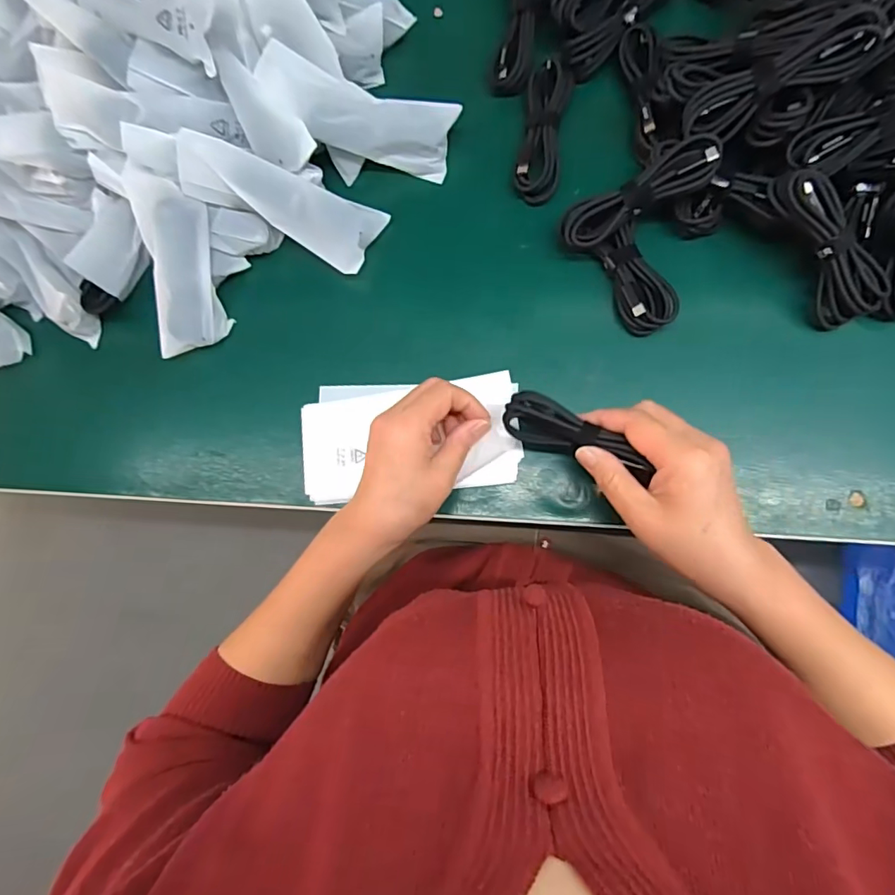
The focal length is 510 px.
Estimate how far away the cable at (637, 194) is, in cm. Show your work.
Edges: (561, 240), (722, 146)
Actual span ~ 13.3 cm
Span in the image = sqrt((722 - 561)**2 + (240 - 146)**2) = 186 px
Distance = focal length * actual span / span in the image = 510 * 13.3 / 186 = 36.5 cm
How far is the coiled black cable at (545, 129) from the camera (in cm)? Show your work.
Edges: (556, 57), (531, 205)
Actual span ~ 12.0 cm
Span in the image = sqrt((556 - 531)**2 + (205 - 57)**2) = 150 px
Distance = focal length * actual span / span in the image = 510 * 12.0 / 150 = 40.8 cm
